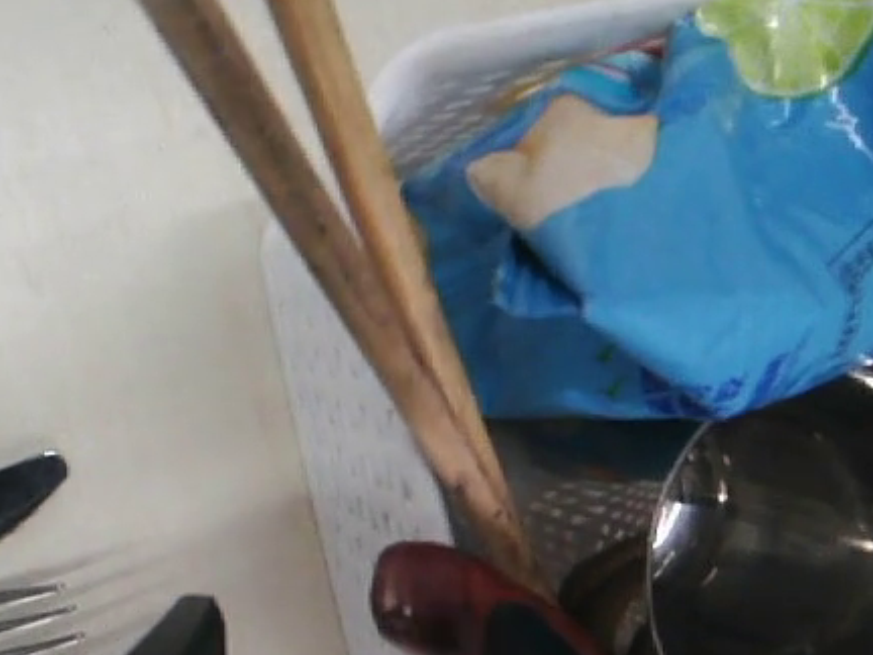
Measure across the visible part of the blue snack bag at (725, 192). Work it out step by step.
Physical size ≈ 6.0 cm
Edge pixels: (671, 33), (795, 395)
Size in the image = sqrt((795 - 671)^2 + (395 - 33)^2) = 383 px
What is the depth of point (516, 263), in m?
0.137
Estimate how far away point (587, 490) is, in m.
0.195
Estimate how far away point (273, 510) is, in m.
0.229
